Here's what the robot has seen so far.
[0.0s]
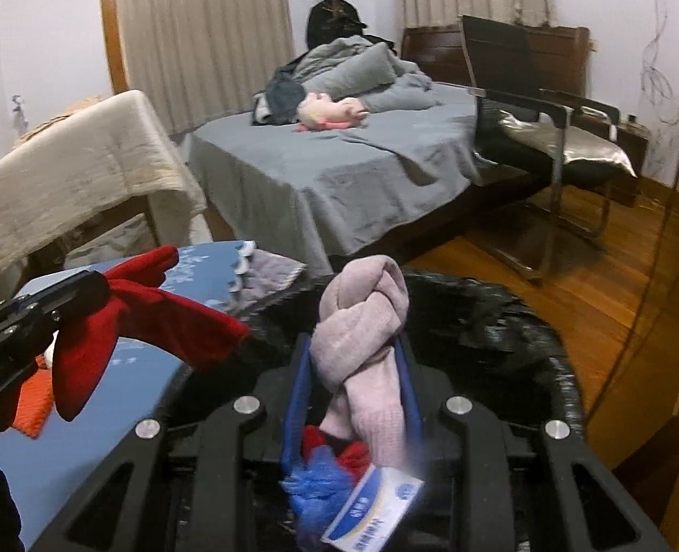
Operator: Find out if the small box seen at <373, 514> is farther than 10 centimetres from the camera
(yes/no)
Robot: No.
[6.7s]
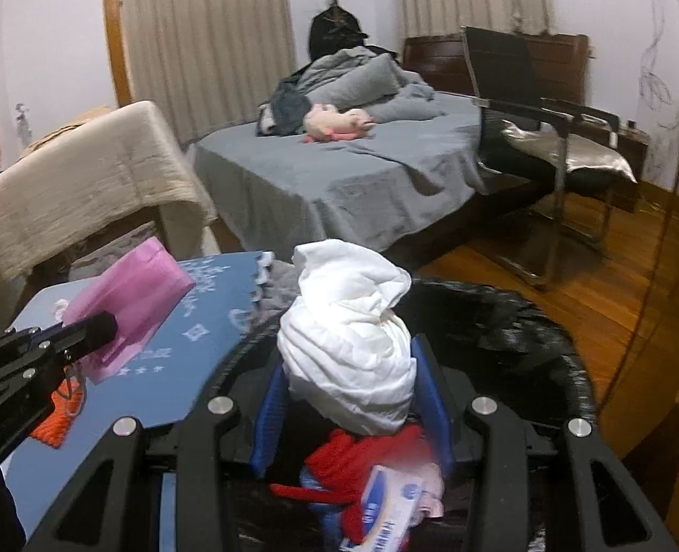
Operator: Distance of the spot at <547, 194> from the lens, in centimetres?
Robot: 162.7 centimetres.
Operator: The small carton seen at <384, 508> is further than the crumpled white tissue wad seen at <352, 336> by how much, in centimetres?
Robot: 16.5 centimetres.
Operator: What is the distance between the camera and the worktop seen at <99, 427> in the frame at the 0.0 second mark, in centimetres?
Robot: 23.9 centimetres.
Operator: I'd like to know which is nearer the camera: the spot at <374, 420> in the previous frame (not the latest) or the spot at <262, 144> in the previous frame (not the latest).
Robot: The spot at <374, 420> in the previous frame (not the latest).
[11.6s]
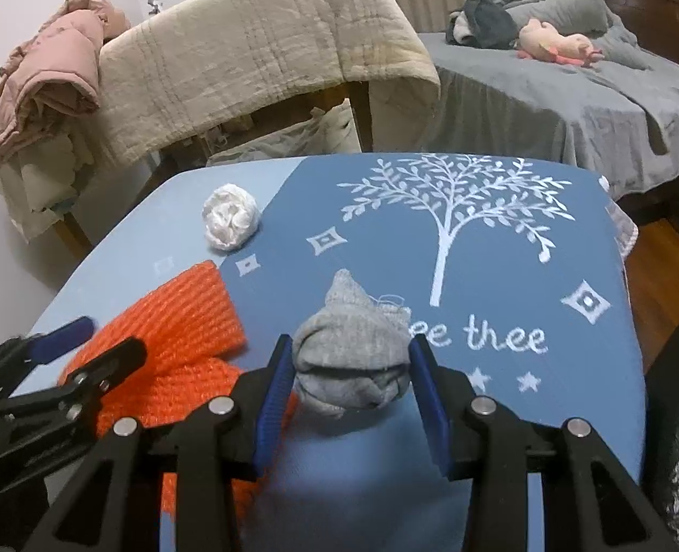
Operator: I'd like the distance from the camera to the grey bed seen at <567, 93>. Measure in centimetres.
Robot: 53.1 centimetres.
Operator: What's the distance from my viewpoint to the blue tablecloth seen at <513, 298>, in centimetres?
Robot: 17.5 centimetres.
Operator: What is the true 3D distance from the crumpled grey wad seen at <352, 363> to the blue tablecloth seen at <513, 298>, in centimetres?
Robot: 11.7 centimetres.
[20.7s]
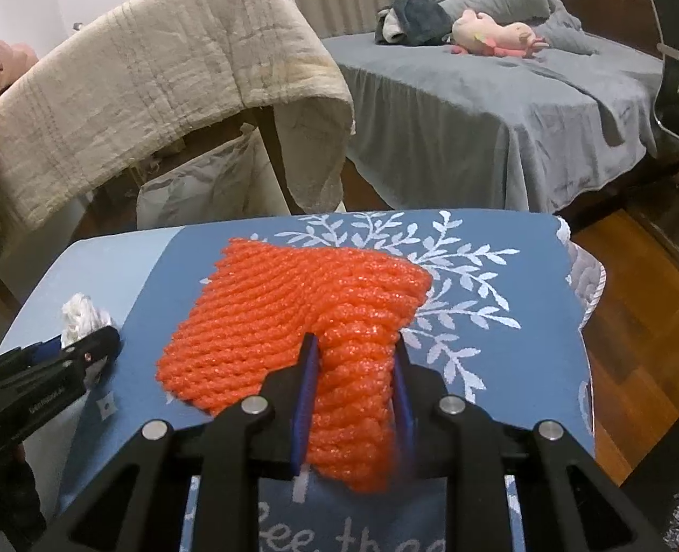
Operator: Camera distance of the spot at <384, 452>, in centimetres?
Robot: 9.8 centimetres.
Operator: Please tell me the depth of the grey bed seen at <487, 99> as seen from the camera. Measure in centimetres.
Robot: 53.0 centimetres.
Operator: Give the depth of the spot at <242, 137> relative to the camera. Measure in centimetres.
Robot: 184.8 centimetres.
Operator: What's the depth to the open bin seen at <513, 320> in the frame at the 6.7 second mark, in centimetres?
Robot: 27.8 centimetres.
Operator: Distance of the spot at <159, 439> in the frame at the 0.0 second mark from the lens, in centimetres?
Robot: 6.6 centimetres.
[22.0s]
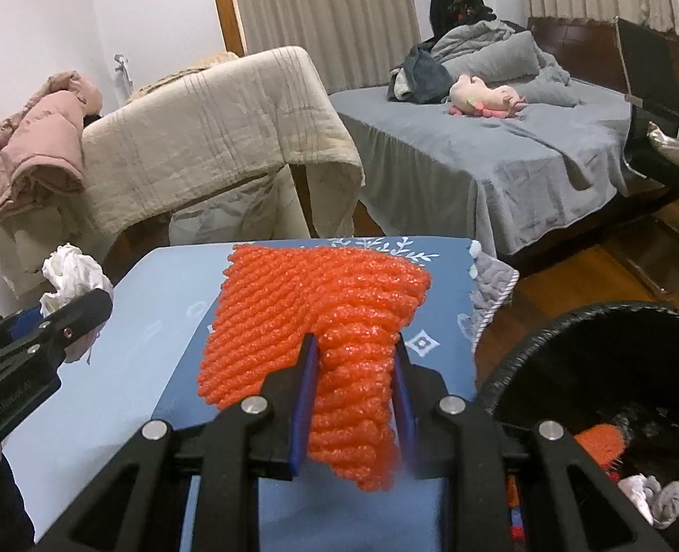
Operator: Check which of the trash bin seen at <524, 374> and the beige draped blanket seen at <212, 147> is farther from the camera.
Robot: The beige draped blanket.
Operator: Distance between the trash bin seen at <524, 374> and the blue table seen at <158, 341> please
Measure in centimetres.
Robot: 41.5 centimetres.
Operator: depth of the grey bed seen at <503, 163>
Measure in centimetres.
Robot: 73.5 centimetres.
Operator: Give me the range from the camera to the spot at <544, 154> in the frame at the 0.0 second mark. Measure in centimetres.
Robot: 84.4 centimetres.
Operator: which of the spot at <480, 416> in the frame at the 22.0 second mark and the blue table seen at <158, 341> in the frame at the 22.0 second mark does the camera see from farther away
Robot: The blue table seen at <158, 341> in the frame at the 22.0 second mark.
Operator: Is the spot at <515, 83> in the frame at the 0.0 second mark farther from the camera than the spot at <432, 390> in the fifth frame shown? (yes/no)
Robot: Yes.
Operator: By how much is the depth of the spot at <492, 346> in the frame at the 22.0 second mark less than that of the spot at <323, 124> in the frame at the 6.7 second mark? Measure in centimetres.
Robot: 36.6 centimetres.
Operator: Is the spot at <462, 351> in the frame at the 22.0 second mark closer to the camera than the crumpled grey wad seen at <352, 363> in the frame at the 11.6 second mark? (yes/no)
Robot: No.
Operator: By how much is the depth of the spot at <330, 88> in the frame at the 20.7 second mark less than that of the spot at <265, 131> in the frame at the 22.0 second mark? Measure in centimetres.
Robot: 26.5 centimetres.
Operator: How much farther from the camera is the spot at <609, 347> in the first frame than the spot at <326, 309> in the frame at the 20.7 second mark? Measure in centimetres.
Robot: 62.7 centimetres.
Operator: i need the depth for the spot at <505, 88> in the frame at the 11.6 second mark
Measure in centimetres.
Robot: 66.3 centimetres.
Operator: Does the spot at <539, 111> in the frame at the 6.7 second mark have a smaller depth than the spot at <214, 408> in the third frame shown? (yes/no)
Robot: No.
